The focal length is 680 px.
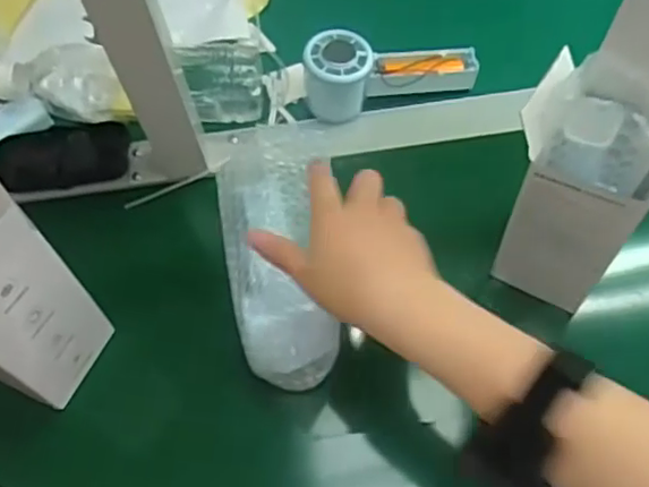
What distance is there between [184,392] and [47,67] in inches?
12.34

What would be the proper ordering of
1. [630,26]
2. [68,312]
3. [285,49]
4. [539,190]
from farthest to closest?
[285,49]
[68,312]
[539,190]
[630,26]

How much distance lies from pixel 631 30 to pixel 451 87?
0.770 feet

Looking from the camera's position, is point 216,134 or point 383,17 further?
point 383,17

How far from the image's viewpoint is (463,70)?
1.950ft

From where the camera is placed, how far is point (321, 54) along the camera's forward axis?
569 mm

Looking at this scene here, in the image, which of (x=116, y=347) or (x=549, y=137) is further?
(x=116, y=347)

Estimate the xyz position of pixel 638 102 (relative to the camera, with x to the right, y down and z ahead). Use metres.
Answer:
(0.185, -0.083, 0.396)

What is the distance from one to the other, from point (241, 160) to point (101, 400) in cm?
20.9

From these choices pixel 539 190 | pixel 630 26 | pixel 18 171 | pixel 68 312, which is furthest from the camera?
pixel 18 171

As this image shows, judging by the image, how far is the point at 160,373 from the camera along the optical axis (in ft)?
1.72

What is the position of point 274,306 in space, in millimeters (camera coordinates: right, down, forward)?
(-33, 42, 457)

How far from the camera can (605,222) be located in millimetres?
400

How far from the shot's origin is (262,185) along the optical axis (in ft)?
1.69

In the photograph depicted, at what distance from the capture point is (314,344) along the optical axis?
0.45m

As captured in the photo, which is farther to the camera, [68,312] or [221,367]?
[221,367]

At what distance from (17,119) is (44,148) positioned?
0.04 metres

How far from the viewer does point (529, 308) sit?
540 mm

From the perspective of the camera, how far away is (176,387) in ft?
1.71

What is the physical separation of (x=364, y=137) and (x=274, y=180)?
113 millimetres

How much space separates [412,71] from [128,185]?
0.859 ft

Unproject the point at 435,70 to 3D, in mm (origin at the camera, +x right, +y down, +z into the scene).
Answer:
(96, -149, 587)

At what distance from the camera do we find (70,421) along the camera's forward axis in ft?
1.68
